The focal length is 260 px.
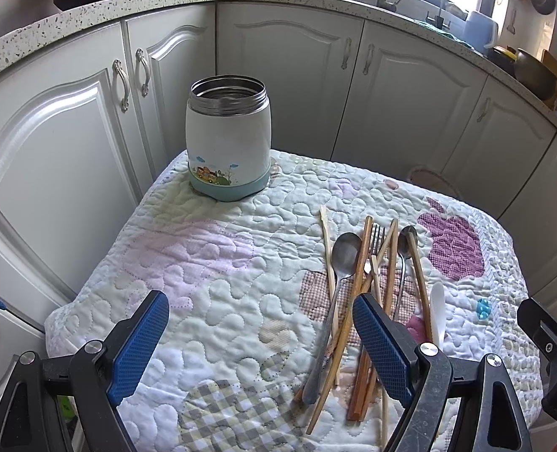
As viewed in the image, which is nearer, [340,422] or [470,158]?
[340,422]

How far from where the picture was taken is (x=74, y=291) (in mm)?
358

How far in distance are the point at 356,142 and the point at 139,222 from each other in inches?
32.73

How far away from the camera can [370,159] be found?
93.6 centimetres

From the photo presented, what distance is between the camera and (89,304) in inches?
7.71

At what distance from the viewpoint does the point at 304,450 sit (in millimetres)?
146

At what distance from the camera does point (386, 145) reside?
2.868 ft

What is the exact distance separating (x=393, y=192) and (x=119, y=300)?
0.367 metres

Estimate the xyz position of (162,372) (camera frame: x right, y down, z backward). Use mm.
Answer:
(-95, 123, -176)

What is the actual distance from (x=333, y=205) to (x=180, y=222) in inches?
7.23

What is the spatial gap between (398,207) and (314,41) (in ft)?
2.038

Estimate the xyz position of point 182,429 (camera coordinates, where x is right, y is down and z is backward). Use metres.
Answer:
(-0.072, 0.161, -0.147)

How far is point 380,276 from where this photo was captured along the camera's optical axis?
0.261 metres

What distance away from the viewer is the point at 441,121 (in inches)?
28.79

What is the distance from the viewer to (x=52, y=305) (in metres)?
0.300

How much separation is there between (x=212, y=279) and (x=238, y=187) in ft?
0.373

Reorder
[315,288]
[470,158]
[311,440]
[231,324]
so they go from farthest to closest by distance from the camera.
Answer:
[470,158]
[315,288]
[231,324]
[311,440]

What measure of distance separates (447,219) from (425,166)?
0.681 meters

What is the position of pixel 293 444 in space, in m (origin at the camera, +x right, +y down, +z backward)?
(0.016, 0.170, -0.149)

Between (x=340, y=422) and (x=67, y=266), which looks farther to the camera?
(x=67, y=266)

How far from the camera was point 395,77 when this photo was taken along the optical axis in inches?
26.32

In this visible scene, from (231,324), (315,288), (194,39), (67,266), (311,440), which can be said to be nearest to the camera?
(311,440)

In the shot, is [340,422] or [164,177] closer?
[340,422]
